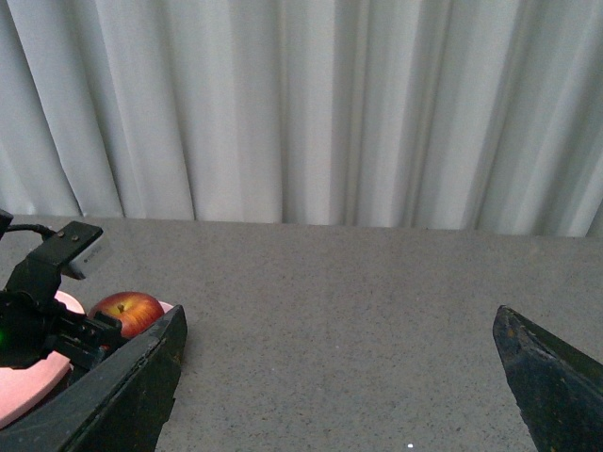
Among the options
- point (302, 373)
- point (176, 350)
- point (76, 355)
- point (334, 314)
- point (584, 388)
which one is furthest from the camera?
point (334, 314)

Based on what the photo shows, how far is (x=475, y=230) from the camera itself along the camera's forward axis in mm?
766

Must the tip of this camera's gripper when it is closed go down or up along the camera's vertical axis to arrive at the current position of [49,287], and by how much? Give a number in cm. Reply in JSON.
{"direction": "down", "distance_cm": 2.2}

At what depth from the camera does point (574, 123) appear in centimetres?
62.1

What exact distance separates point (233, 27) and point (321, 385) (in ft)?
1.676

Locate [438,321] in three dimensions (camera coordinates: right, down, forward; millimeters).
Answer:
(185, 123, 505)

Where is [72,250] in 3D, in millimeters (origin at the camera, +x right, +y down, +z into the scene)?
(-182, 16, 294)

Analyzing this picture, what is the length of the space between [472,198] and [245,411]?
557 mm

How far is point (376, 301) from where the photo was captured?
541 millimetres

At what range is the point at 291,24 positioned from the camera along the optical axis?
1.900 ft

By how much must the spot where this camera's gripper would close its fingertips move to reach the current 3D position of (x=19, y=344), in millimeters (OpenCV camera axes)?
(-217, 62, 174)

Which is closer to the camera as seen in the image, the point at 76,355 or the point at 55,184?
the point at 76,355

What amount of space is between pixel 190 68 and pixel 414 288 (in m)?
0.501

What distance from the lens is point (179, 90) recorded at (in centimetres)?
63.6

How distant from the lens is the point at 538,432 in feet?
0.274

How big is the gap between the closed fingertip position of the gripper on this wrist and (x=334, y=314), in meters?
0.429

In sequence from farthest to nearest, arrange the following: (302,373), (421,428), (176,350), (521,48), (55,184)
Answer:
1. (55,184)
2. (521,48)
3. (302,373)
4. (421,428)
5. (176,350)

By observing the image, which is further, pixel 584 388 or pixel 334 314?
pixel 334 314

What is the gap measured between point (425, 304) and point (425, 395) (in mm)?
155

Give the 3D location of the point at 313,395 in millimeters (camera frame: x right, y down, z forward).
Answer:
(12, 180, 408)

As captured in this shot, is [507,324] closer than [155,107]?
Yes

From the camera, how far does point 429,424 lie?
0.379 metres

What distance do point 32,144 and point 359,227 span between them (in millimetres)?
622

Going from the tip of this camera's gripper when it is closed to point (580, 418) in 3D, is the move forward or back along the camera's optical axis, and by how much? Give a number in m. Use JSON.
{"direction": "back", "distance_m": 0.028}

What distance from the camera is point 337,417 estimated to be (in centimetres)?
38.4

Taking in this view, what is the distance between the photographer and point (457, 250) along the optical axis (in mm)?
666

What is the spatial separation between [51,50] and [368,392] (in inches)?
26.45
